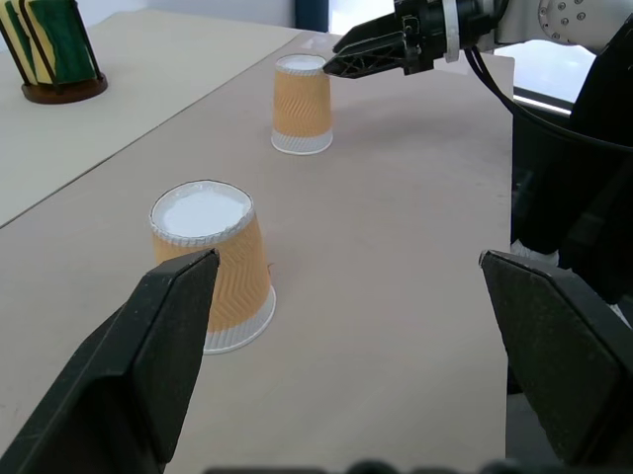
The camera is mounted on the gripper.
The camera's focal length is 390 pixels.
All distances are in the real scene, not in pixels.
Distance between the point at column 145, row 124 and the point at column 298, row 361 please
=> 0.342 m
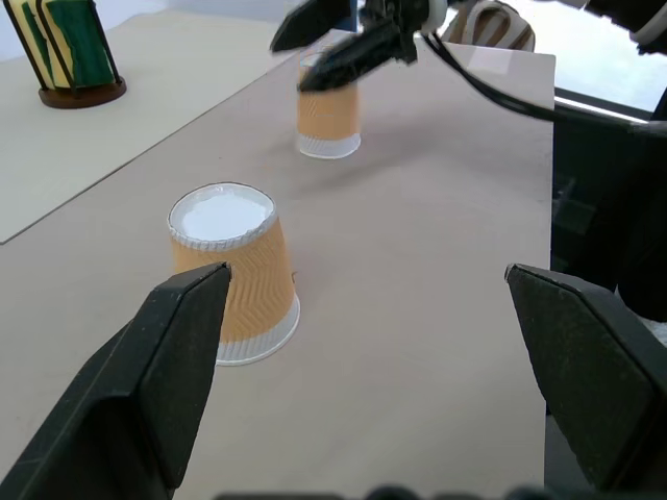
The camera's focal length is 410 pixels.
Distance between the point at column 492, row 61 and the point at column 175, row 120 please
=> 0.469 m
